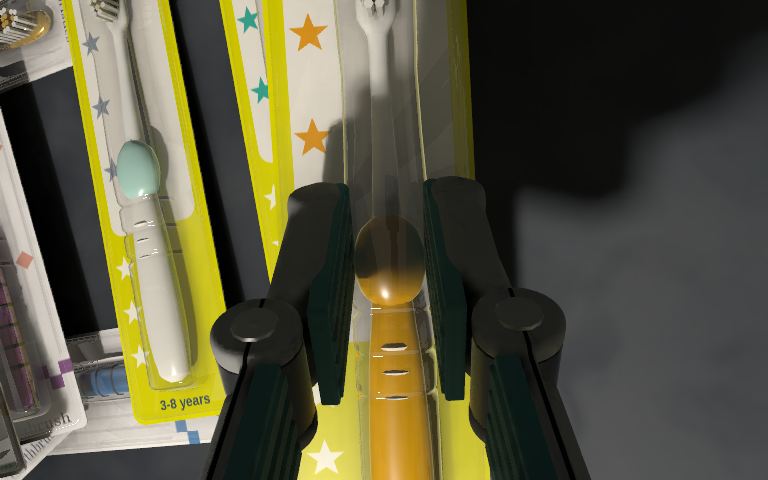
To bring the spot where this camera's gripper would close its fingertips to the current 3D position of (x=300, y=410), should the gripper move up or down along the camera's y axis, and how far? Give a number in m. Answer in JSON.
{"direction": "down", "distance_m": 0.024}

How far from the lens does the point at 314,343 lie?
4.34 inches

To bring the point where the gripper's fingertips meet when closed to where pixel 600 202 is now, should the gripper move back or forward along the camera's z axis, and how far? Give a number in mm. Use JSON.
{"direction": "forward", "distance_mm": 56}

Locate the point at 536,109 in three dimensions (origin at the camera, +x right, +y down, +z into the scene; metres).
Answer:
(0.047, -0.041, 0.197)

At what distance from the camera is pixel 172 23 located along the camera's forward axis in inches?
9.26

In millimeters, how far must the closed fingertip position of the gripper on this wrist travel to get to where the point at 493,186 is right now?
78

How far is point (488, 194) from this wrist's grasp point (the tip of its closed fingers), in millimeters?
77

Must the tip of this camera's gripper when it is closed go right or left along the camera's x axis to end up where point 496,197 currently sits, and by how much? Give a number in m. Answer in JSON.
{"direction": "right", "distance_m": 0.035}

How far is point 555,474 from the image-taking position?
7.8cm

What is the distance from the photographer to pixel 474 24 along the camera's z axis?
20.2cm

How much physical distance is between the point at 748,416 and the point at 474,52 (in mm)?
136

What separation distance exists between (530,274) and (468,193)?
3.00 inches

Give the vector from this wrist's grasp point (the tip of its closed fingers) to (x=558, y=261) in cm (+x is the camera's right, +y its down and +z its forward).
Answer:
(5.3, 0.2, 6.1)

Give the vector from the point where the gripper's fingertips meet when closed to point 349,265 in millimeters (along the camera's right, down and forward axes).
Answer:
(-9, 1, 2)

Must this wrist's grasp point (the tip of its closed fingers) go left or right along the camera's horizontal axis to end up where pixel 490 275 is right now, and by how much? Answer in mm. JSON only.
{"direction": "right", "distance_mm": 18}

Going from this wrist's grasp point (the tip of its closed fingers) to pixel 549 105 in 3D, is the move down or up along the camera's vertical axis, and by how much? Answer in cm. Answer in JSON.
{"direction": "up", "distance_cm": 4.6}

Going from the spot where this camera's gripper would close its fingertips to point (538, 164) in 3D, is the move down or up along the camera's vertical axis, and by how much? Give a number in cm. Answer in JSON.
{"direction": "up", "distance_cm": 2.8}

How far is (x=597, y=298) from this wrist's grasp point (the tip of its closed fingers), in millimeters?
88

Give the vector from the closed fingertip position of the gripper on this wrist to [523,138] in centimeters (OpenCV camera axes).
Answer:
(4.3, -3.7, 6.2)

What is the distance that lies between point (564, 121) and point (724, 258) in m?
0.061
